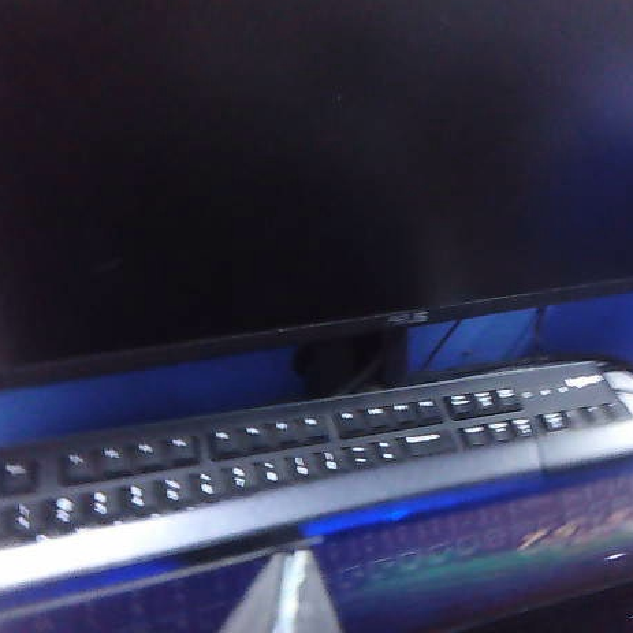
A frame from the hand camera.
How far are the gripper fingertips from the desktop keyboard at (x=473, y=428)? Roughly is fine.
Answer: around 35 cm
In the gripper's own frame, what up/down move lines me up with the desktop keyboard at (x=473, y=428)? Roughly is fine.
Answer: down: 20 cm
